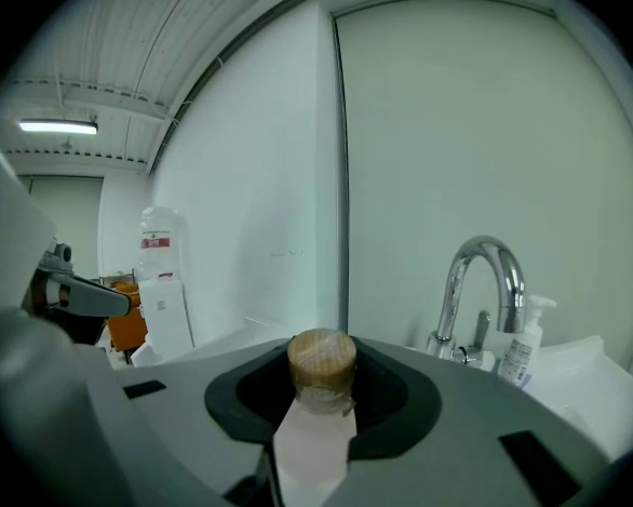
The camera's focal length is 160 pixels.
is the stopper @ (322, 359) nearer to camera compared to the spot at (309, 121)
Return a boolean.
true
